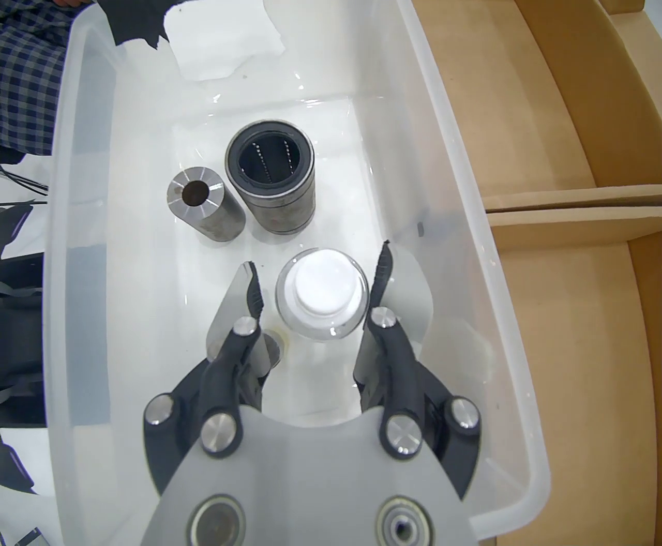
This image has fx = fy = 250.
- Is the black-bored steel cylinder seen at <270, 176> in front of the spot at pixel <552, 25>, as seen from the camera? True or false?
- true
- Using depth, how far is the smaller steel bushing seen at <204, 202> from the black-bored steel cylinder seen at <270, 176> in cm?
- 4.7cm
- please estimate depth for the smaller steel bushing seen at <204, 202>
[cm]
- 15.6cm
